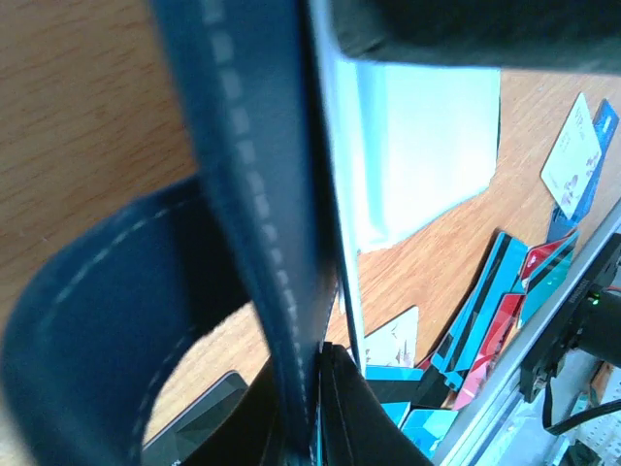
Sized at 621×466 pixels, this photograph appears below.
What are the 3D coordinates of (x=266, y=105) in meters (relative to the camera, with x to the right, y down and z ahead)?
(-0.007, -0.021, 0.063)

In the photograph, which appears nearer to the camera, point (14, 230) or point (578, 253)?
point (14, 230)

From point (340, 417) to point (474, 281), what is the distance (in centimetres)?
17.2

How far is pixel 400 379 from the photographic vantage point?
18.4cm

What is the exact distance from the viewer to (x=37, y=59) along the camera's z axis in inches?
2.46

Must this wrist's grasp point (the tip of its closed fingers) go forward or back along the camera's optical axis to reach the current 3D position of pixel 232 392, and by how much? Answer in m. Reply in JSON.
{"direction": "forward", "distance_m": 0.022}

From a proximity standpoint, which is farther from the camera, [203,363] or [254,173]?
[203,363]

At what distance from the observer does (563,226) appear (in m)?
0.28

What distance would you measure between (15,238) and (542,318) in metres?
0.38

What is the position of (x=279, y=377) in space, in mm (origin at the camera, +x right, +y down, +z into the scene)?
(-5, 28, 71)

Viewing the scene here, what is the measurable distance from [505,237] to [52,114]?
0.21 m

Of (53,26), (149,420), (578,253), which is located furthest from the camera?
(578,253)

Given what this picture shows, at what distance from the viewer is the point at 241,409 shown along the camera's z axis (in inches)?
2.45

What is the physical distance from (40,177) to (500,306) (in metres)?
0.25

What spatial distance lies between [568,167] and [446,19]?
262mm

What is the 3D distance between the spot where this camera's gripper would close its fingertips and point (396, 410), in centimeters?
12.1

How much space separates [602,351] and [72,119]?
43.8 centimetres

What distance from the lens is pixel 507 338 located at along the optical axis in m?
0.28

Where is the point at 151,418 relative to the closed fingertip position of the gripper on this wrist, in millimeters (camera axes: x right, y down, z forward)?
(-42, 17, 6)

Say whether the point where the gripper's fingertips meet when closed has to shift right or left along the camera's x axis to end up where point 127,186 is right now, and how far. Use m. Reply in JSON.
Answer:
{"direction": "left", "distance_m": 0.038}

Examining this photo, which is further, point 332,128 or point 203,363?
point 203,363

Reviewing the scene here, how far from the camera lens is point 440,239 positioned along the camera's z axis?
0.17m

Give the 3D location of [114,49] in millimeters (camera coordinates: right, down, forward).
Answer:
(-35, -33, 69)

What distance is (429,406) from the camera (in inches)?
8.83

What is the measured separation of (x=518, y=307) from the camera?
266mm

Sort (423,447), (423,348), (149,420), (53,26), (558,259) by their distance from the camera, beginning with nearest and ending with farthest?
(53,26)
(149,420)
(423,348)
(423,447)
(558,259)

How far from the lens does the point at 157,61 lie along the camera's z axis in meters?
0.07
